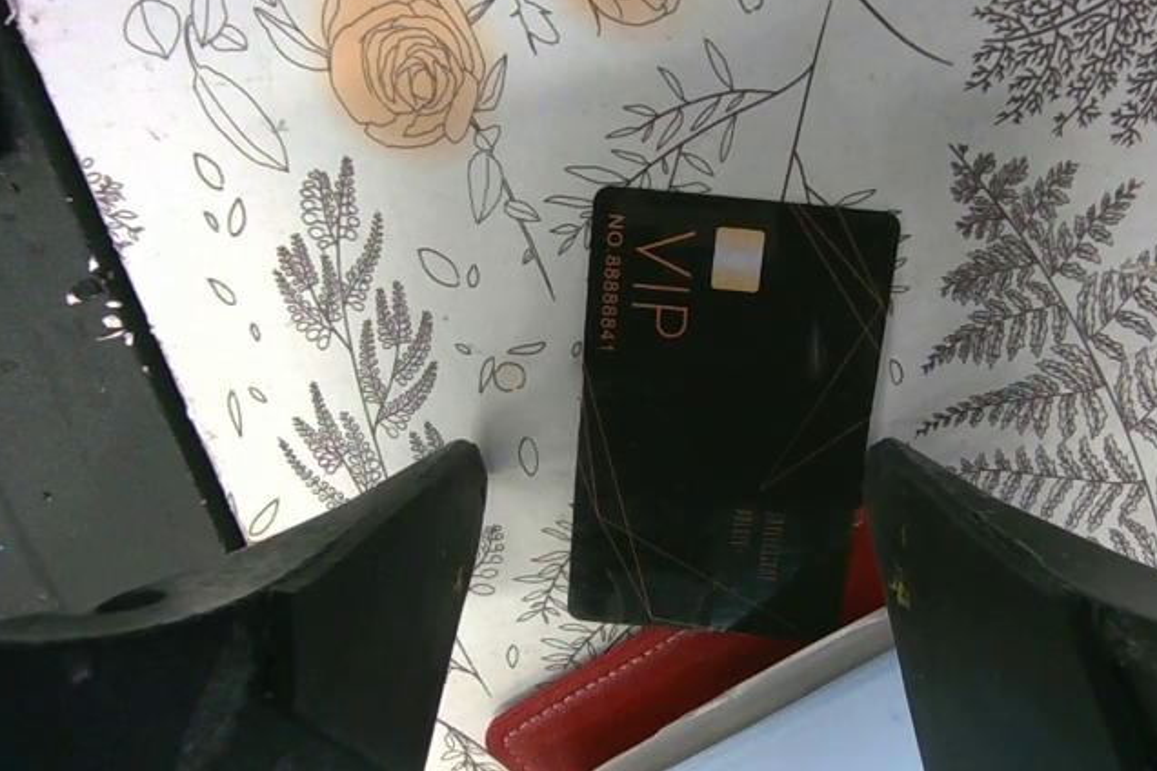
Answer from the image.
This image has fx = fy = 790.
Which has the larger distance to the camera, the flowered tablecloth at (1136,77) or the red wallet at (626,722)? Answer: The red wallet
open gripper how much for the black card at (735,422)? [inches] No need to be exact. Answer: 2 inches
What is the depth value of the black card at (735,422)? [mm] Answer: 149 millimeters
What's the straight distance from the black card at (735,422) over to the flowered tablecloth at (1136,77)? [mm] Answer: 90 millimeters
